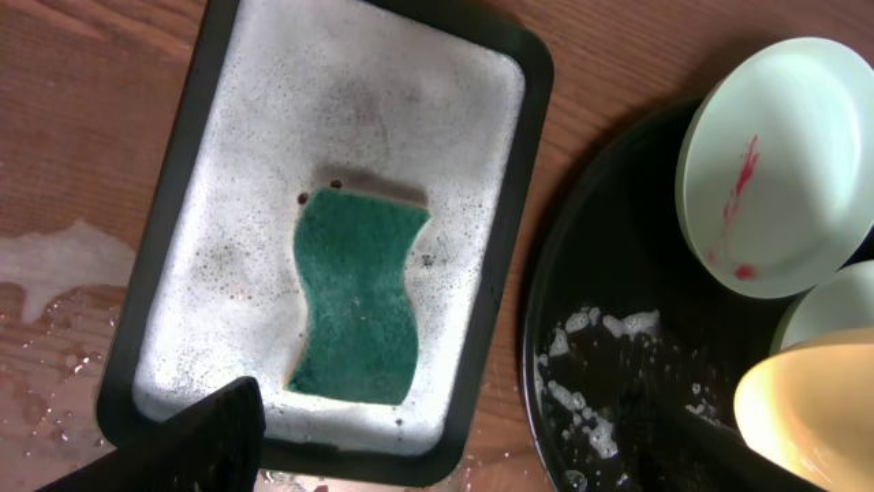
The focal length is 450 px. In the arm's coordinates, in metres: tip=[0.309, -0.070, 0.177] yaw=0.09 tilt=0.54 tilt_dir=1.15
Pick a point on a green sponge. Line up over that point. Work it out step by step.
Green sponge: at (358, 294)
Spot straight below the gripper: (358, 310)
Offset right in the image: about 0.000 m
Offset up in the image: about 0.008 m
Image right, in the arm's axes = (cos(yaw), sin(yaw)) = (cos(0.09), sin(0.09)) = (0.996, 0.090)
Image up, in the arm's axes = (-sin(yaw), cos(yaw)) = (-0.090, 0.996)
Move = offset right * image right + offset up * image up = 0.000 * (0.996, 0.090) + 0.008 * (-0.090, 0.996) = (-0.001, 0.008) m
Goal = tip + move = (0.309, -0.070) + (-0.001, 0.008) = (0.308, -0.062) m
Length of the move = sqrt((-0.001)^2 + 0.008^2) = 0.008 m
Lined up before the move (within 0.02 m)? 0.008 < 0.02, so yes
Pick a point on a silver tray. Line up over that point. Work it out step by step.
Silver tray: at (219, 151)
Spot straight below the gripper: (358, 310)
Offset right in the image: about -0.075 m
Offset up in the image: about 0.086 m
Image right, in the arm's axes = (cos(yaw), sin(yaw)) = (cos(0.09), sin(0.09)) = (0.996, 0.090)
Image up, in the arm's axes = (-sin(yaw), cos(yaw)) = (-0.090, 0.996)
Move = offset right * image right + offset up * image up = -0.075 * (0.996, 0.090) + 0.086 * (-0.090, 0.996) = (-0.082, 0.079) m
Goal = tip + move = (0.309, -0.070) + (-0.082, 0.079) = (0.227, 0.009) m
Length of the move = sqrt((-0.082)^2 + 0.079^2) = 0.114 m
Lined up before the move (within 0.02 m)? 0.114 >= 0.02, so no
